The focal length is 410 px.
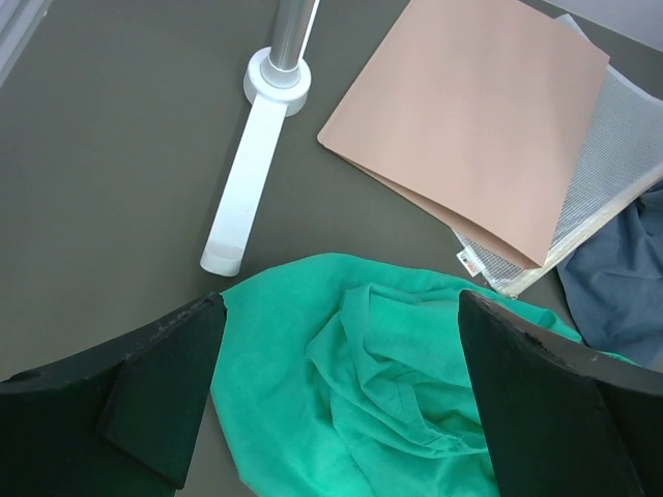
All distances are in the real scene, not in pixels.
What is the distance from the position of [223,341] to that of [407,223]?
7.62 inches

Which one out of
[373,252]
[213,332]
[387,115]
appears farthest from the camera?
[387,115]

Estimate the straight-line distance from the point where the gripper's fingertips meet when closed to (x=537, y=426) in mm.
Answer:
77

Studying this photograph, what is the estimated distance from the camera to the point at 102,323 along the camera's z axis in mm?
294

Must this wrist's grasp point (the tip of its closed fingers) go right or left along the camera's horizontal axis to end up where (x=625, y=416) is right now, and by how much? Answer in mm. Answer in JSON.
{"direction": "right", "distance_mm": 43}

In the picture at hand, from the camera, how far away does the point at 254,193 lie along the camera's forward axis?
32.9 cm

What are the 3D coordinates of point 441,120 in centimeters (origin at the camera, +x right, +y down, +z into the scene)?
(10.4, -12.8, 40.1)

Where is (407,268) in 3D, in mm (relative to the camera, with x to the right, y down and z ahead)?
(61, 17, 349)

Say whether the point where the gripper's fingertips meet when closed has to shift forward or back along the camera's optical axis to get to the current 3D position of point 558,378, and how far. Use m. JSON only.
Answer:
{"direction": "back", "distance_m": 0.070}

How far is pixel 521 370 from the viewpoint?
9.5 centimetres

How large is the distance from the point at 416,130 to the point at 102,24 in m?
0.303

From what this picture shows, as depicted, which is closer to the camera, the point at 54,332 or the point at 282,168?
the point at 54,332

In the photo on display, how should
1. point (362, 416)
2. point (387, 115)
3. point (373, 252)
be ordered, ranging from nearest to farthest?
point (362, 416), point (373, 252), point (387, 115)

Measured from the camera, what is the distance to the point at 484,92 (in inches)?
16.61

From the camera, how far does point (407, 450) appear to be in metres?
0.278

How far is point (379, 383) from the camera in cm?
26.5

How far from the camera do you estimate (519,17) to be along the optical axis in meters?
0.468

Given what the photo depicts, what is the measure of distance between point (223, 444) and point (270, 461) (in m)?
0.040

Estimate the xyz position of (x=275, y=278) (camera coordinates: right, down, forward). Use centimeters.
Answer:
(-4.6, 2.1, 30.2)

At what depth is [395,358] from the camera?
27.9 cm

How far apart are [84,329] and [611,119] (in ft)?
1.868

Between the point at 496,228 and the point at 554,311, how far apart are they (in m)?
0.104

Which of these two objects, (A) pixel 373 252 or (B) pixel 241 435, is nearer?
(B) pixel 241 435

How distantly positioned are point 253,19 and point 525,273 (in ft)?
1.192

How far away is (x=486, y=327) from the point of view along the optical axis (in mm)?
119

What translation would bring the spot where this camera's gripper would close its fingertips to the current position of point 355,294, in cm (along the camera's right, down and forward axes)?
(1.3, 1.3, 14.0)

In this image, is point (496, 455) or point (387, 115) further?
point (387, 115)
